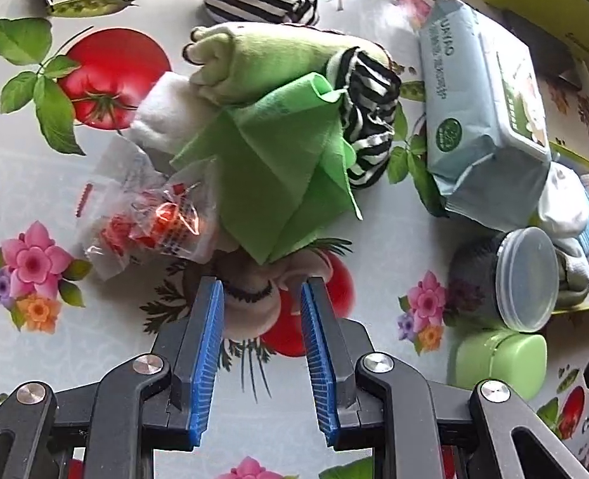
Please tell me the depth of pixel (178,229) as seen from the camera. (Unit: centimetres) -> 16.9
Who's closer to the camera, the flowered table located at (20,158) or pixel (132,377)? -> pixel (132,377)
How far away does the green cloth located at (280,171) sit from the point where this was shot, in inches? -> 7.2
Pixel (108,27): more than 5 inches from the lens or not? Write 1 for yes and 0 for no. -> 1
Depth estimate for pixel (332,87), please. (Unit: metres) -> 0.174
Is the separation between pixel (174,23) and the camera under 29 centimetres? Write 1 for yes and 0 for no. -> 1
